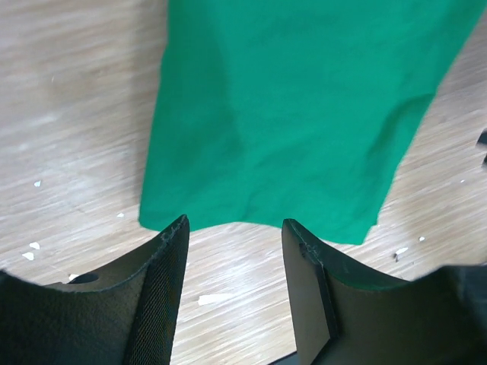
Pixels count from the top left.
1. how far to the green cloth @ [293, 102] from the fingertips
3.7 in
